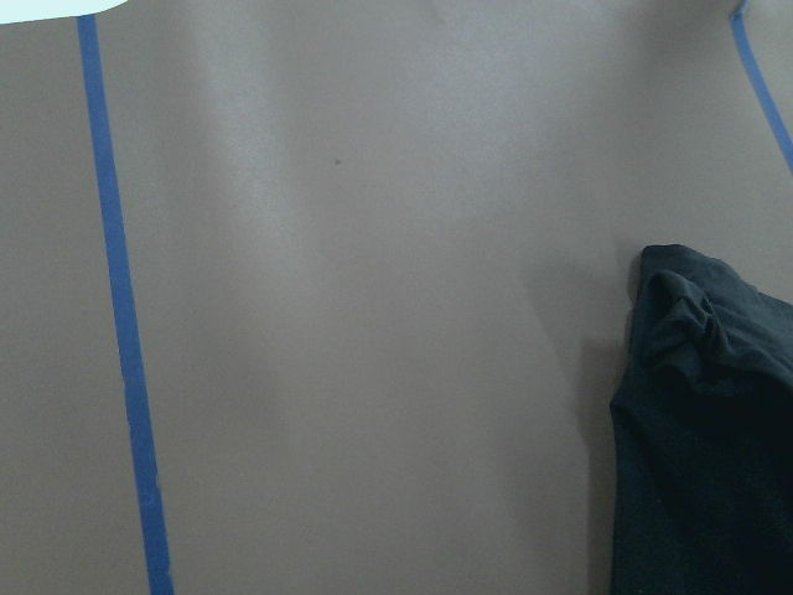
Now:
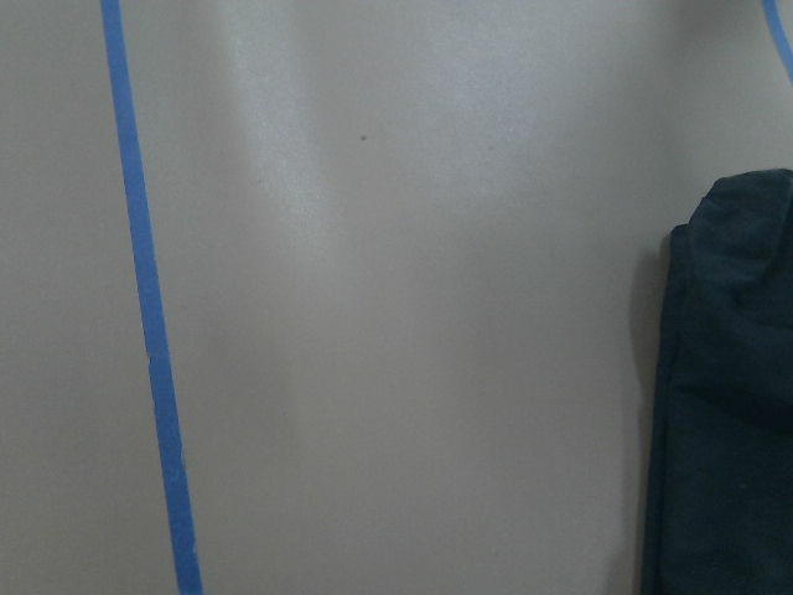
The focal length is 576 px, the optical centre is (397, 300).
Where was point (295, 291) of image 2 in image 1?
[270, 315]
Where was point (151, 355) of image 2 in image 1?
[127, 379]
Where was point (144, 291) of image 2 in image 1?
[120, 317]
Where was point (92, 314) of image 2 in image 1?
[68, 339]
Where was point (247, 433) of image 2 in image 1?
[221, 456]
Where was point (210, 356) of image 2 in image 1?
[185, 380]
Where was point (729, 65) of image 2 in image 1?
[698, 85]
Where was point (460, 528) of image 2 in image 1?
[432, 548]
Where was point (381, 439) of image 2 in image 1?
[354, 460]
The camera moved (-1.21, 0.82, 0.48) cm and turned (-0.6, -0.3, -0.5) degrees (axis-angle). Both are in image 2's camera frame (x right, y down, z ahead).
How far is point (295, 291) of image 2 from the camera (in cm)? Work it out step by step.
In image 1: (270, 315)
Lens distortion: small
With the camera's turn undone = (270, 315) rotated by (0.6, 0.3, 0.5) degrees = (273, 308)
Parallax in x = 273 - 295 = -22 px
Pixels from centre = 273 - 397 = -124 px
Depth = (focal length * move right - pixels from centre * move ahead) / parallax = (576 * (-1.21) - (-124) * 0.48) / (-22) = (-696.96 - (-59.52)) / (-22) = -637.44 / (-22) = 29.0 cm
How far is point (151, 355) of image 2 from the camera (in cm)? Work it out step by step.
In image 1: (127, 379)
Lens distortion: small
With the camera's turn undone = (127, 379) rotated by (0.6, 0.3, 0.5) degrees = (130, 370)
Parallax in x = 130 - 151 = -21 px
Pixels from centre = 130 - 397 = -267 px
Depth = (focal length * move right - pixels from centre * move ahead) / parallax = (576 * (-1.21) - (-267) * 0.48) / (-21) = (-696.96 - (-128.16)) / (-21) = -568.8 / (-21) = 27.1 cm
